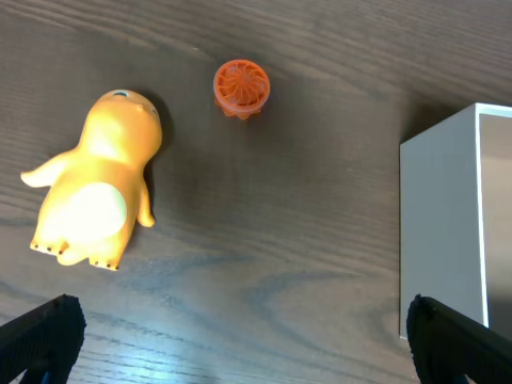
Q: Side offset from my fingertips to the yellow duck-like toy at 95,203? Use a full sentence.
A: The TCP must translate sideways to align with the yellow duck-like toy at 95,203, by 4 inches left.
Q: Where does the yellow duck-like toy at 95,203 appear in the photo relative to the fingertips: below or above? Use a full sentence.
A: The yellow duck-like toy at 95,203 appears above the fingertips in the photo.
